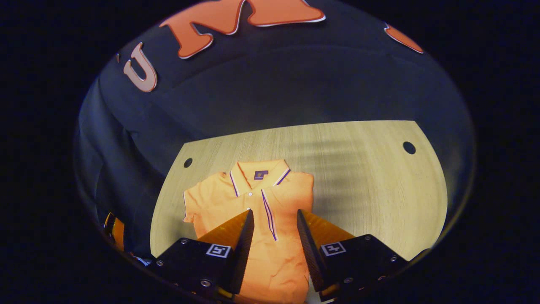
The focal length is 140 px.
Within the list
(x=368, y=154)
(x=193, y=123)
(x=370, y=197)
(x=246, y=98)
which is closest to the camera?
(x=370, y=197)

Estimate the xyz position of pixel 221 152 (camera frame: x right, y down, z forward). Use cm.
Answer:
(-19.2, -1.4, 50.2)

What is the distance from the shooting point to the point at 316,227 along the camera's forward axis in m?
0.10

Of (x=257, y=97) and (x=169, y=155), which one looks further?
(x=169, y=155)

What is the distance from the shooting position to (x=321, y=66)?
0.24 m

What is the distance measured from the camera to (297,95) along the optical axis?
34.1 centimetres

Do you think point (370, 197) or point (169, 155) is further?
point (169, 155)

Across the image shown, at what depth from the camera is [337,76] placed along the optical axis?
25.5cm

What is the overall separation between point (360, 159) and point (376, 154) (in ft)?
0.20

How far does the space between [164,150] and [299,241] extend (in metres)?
0.74

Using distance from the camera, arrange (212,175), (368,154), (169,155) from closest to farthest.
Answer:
(368,154) → (212,175) → (169,155)

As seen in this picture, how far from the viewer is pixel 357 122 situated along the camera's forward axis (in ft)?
1.29

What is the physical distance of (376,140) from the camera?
32.7 centimetres

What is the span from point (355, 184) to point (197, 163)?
566 mm

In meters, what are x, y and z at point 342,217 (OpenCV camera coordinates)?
(0.155, 0.152, 0.235)

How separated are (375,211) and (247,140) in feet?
1.58

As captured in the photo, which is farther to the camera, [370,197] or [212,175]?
[212,175]

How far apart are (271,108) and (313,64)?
0.20m

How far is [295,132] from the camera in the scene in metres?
0.45

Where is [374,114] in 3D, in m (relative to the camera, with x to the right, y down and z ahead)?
(0.344, -0.156, 0.333)

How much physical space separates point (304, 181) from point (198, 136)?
546 mm

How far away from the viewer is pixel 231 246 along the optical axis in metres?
0.07

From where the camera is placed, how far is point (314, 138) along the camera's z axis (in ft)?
1.35
